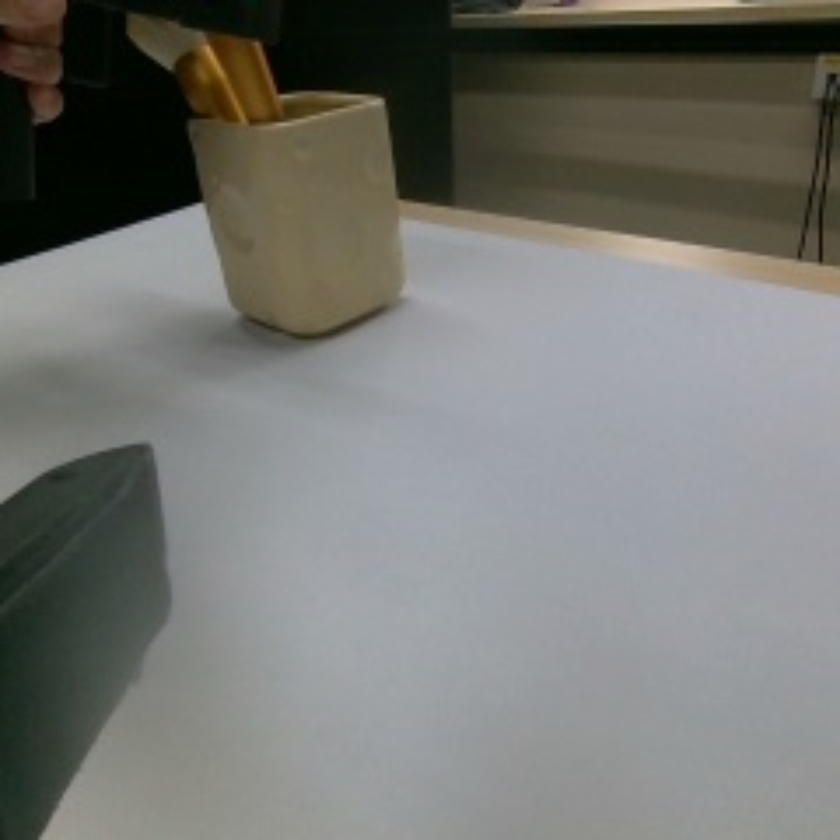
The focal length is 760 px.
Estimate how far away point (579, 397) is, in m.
0.325
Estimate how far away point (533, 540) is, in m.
0.247
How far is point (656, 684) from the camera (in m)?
0.195
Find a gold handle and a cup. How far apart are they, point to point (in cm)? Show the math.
Gold handle: at (232, 71), depth ≈ 36.9 cm
Cup: at (302, 211), depth ≈ 36.1 cm
Difference in the image plane ≈ 8.0 cm
Depth difference = 36.9 − 36.1 = 0.8 cm
Distance = √(difference in the image plane² + depth difference²) = √(8.0² + 0.8²) = 8.0 cm
